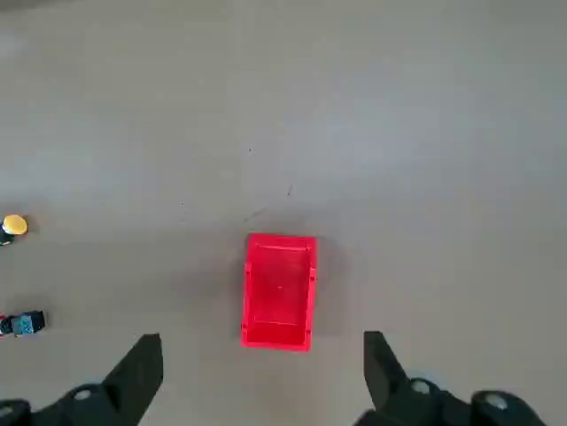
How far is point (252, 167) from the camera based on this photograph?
591mm

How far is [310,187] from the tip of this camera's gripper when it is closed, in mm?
448

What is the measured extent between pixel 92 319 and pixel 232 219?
33.4 centimetres

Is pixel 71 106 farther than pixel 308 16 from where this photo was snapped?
Yes

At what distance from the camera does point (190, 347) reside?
25.15 inches

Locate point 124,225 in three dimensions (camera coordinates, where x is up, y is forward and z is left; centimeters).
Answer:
(-2.0, 61.8, 29.0)

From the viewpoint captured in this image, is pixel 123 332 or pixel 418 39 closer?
pixel 418 39

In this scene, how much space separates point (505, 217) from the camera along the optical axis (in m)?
0.575

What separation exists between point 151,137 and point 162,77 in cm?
10.2

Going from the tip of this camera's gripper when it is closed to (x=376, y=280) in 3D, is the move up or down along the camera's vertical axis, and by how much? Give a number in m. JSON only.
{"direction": "down", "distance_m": 0.062}

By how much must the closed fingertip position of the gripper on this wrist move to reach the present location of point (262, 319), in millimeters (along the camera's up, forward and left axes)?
(-134, 460, 31)

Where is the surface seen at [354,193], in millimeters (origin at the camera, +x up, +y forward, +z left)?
(37, 586, -119)

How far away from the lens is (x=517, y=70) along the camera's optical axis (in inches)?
21.48

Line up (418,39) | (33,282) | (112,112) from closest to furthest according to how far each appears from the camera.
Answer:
1. (418,39)
2. (112,112)
3. (33,282)

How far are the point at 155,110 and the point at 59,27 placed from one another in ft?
0.700

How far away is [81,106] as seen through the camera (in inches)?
23.45

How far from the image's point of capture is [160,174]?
1.975 feet

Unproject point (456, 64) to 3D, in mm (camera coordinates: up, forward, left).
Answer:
(243, 550, -278)

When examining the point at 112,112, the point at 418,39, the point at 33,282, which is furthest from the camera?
the point at 33,282

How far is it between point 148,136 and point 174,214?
0.468 feet

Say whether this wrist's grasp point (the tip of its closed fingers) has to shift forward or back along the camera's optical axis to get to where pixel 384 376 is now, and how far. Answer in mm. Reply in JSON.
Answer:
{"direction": "back", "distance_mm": 48}

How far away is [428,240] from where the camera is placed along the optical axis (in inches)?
23.13

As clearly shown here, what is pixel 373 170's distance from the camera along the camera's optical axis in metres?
0.579

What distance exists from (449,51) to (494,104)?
11.2 cm

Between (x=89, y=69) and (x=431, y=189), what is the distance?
62.2 cm

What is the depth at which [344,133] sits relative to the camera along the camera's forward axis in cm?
57.4
